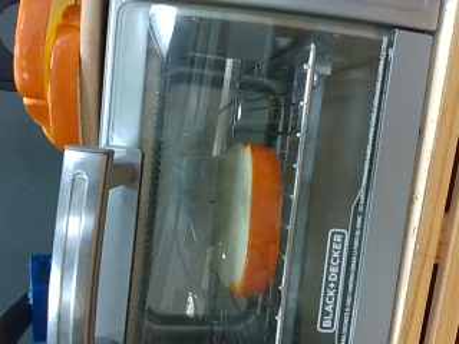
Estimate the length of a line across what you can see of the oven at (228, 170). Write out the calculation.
Actual span ≈ 18.6 cm
Opposite edges: (64, 169), (412, 173)
Span in the image = √((412 − 64)² + (173 − 169)²) = 348 px
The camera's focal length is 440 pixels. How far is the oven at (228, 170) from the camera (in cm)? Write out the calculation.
Depth = focal length × actual span ÷ span in the image = 440 × 18.6 ÷ 348 = 23.5 cm
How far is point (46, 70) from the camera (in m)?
0.29
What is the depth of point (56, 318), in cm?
20.8
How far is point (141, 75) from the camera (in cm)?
24.5
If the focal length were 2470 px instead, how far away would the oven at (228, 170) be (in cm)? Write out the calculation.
Depth = focal length × actual span ÷ span in the image = 2470 × 18.6 ÷ 348 = 132.0 cm
